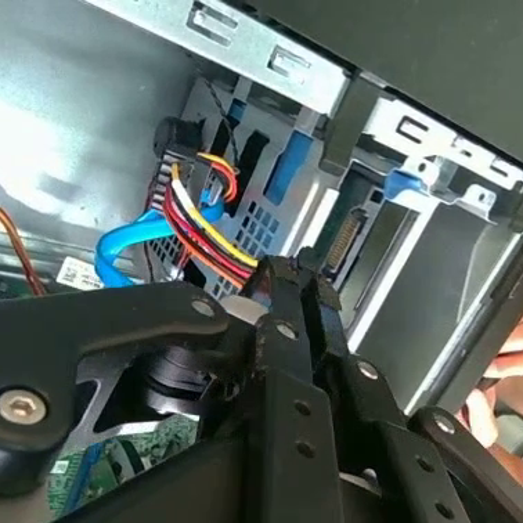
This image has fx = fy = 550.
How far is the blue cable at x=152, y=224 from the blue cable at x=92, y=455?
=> approximately 0.223 meters
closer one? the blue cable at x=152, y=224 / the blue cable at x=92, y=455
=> the blue cable at x=152, y=224
